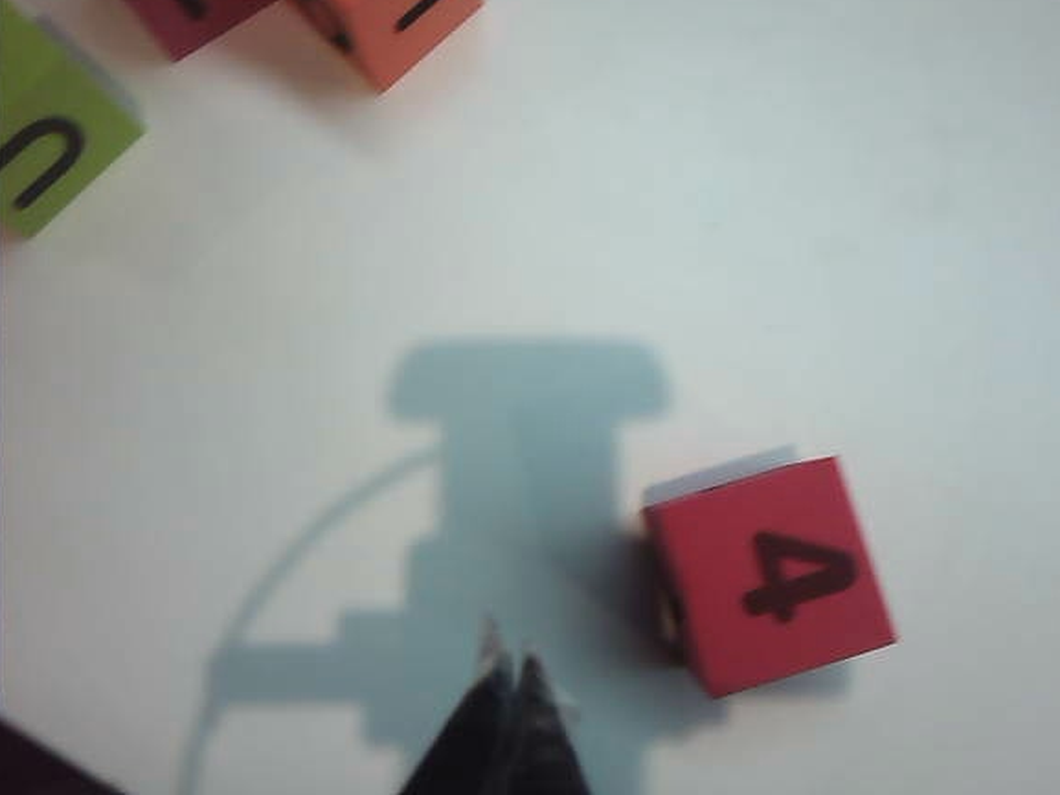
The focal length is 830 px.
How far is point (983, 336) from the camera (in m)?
0.286
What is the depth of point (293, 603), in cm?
26.0
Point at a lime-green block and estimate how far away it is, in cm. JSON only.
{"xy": [63, 129], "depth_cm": 25.8}
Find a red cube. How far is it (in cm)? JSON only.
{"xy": [766, 564], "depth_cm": 22.0}
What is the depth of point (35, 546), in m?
0.259
